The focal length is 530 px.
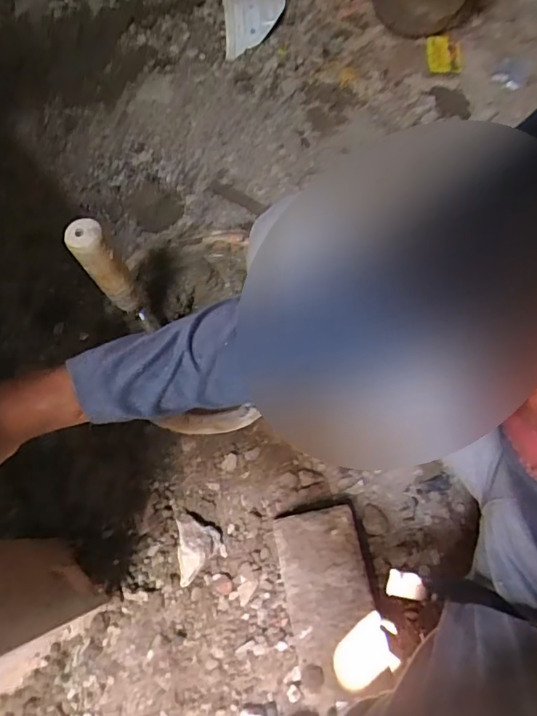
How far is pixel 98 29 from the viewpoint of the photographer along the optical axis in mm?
1029

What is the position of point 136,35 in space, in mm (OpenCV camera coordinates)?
(-250, -610, 990)

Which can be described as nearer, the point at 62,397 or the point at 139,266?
the point at 62,397

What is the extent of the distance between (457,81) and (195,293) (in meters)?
0.707

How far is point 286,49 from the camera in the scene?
1.001 meters

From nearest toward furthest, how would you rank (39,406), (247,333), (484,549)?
(39,406) < (247,333) < (484,549)

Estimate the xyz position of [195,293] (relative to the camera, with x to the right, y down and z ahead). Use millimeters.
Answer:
(-93, -82, 668)

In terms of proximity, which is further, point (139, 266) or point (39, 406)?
point (139, 266)

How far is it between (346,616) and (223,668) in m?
0.165

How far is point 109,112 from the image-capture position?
3.111 ft

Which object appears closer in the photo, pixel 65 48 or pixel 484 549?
pixel 484 549

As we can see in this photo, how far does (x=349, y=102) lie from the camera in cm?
96.8

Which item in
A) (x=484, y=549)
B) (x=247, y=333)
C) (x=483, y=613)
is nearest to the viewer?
(x=247, y=333)

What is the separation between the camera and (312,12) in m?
1.056

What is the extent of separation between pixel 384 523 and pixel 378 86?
782mm

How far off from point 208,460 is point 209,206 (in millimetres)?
422

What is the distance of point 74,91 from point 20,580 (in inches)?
35.42

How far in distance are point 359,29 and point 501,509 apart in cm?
97.5

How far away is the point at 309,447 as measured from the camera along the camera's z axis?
0.760 m

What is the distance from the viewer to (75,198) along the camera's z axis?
881mm

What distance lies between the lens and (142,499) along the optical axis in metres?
0.725

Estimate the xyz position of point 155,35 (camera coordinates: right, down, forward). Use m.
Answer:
(-0.214, -0.613, 0.996)

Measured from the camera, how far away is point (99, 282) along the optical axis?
50.2 cm
